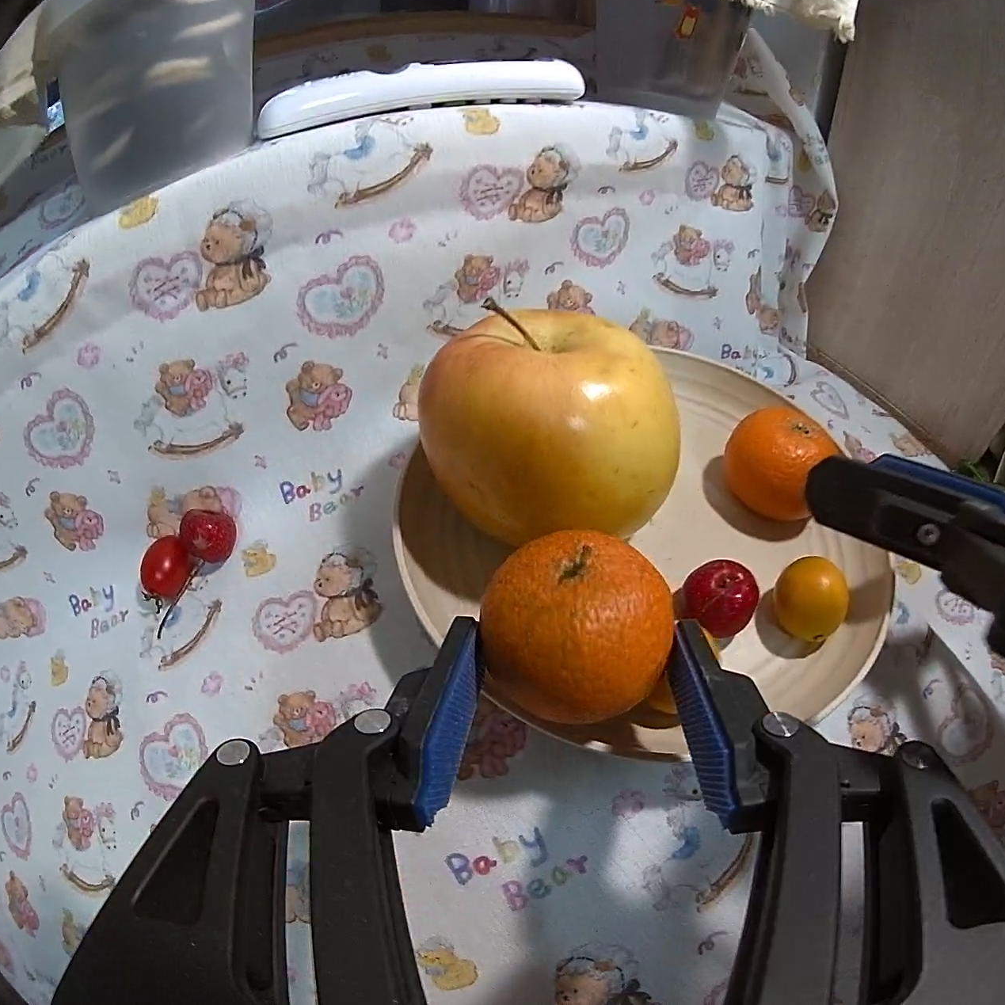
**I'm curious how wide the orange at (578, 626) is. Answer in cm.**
4.5

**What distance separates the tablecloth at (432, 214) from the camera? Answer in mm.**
162

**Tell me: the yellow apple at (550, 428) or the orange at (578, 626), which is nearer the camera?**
orange

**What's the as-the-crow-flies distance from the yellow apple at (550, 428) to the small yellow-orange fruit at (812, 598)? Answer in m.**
0.104

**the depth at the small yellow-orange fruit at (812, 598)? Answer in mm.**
150

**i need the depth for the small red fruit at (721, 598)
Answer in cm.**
15.3

